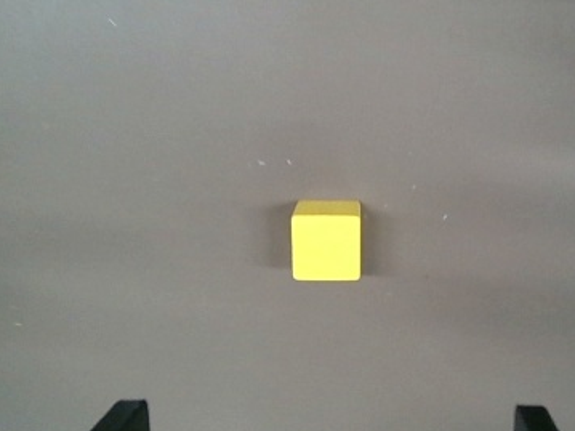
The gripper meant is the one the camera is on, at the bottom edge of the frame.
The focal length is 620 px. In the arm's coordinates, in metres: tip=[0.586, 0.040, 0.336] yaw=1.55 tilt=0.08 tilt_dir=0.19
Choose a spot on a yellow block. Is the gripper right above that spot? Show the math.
Yellow block: pixel (327, 225)
Going straight down, the gripper lands at: (353, 190)
Gap right in the picture ≈ -0.019 m
Gap up in the picture ≈ -0.015 m
Picture right, in the arm's axes = (cos(yaw), sin(yaw)) = (cos(1.55), sin(1.55)) = (0.021, 1.000)
Picture up, in the arm's axes = (-sin(yaw), cos(yaw)) = (-1.000, 0.021)
Move = gap right × picture right + gap up × picture up = -0.019 × (0.021, 1.000) + (-0.015) × (-1.000, 0.021) = (0.015, -0.019) m
Goal = tip + move = (0.586, 0.040) + (0.015, -0.019) = (0.601, 0.021) m
Length of the move = √(0.015² + (-0.019)²) = 0.024 m
Lined up (within 0.02 m)? 0.024 ≥ 0.02, so no
